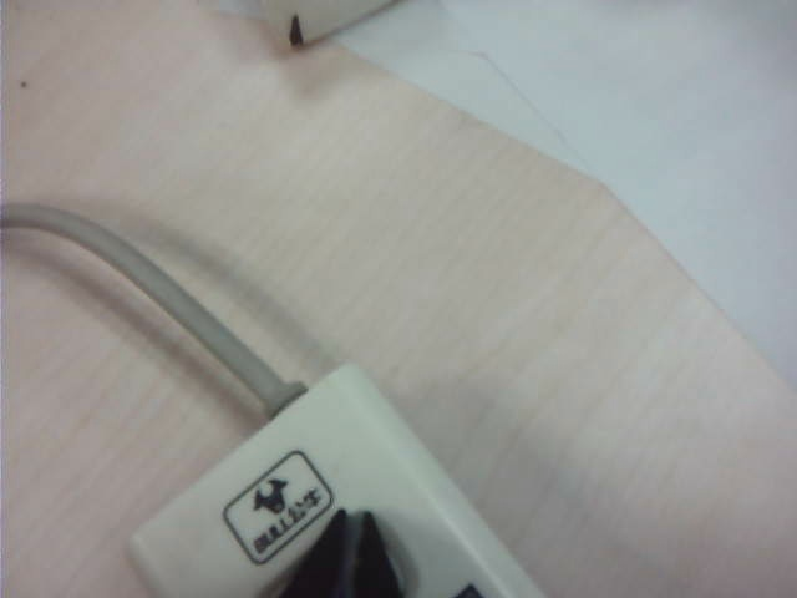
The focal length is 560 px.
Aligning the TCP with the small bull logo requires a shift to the left.
